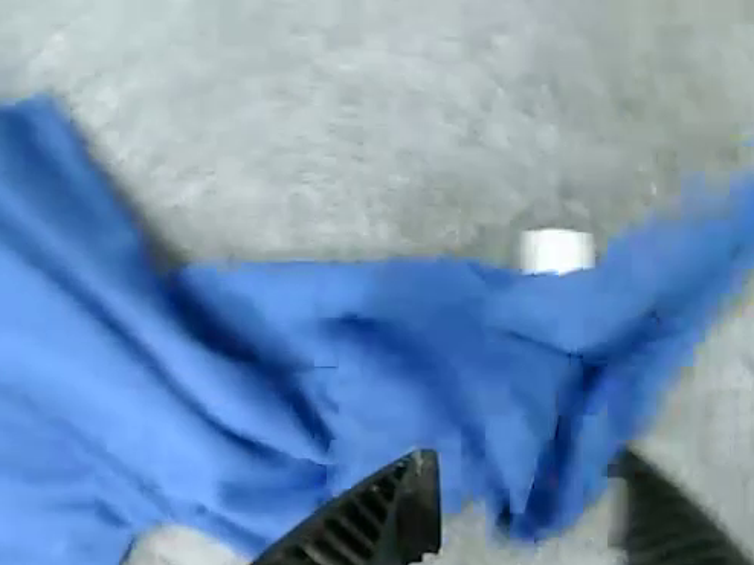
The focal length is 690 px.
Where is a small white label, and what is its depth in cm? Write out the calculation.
Position in the image: (553, 249)
Endpoints: (520, 249), (595, 252)
Size in pixels = sqrt((595 - 520)^2 + (252 - 249)^2) = 75 px
Physical size ≈ 3.0 cm
Distance from the camera = focal length * physical size / size in pixels = 690 * 3.0 / 75 = 27.6 cm
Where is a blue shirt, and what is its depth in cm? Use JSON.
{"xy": [228, 399], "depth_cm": 25.9}
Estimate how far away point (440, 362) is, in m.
0.27
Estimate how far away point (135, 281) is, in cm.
26.1
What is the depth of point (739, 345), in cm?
28.8
